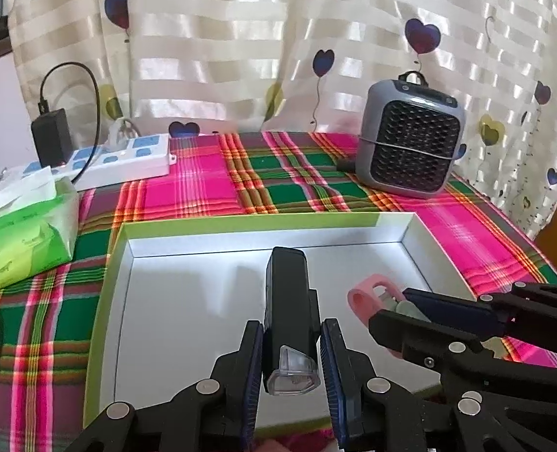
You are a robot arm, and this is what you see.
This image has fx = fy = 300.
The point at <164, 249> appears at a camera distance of 21.7 centimetres.
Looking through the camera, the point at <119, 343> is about 16.0 centimetres away.
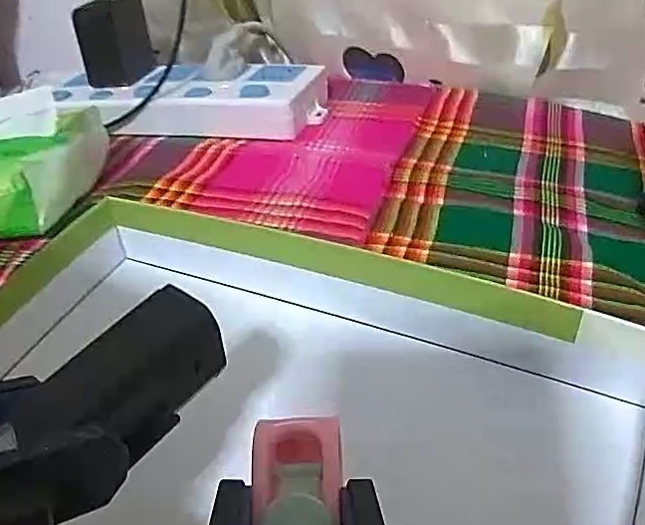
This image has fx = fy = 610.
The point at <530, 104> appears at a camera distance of 41.4 centimetres.
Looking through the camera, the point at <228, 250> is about 24.6 centimetres away.
